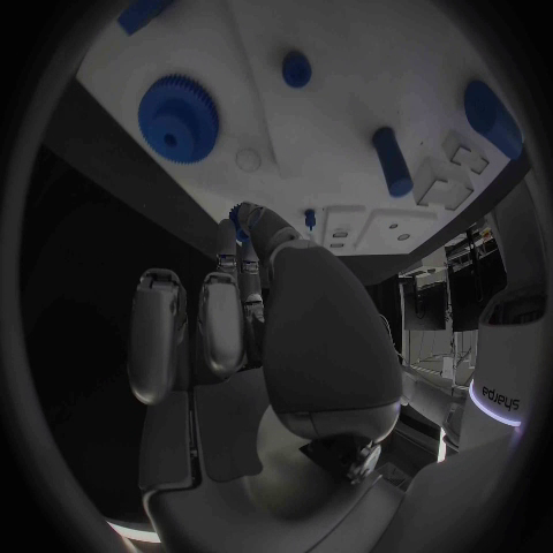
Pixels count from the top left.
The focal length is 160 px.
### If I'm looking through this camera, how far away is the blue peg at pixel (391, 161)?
About 68 mm

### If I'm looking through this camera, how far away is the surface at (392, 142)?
About 68 mm

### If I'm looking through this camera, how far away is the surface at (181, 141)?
About 79 mm

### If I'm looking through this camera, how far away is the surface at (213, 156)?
About 117 mm

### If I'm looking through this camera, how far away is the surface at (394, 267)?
About 391 mm

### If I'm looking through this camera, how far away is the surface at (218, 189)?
About 157 mm

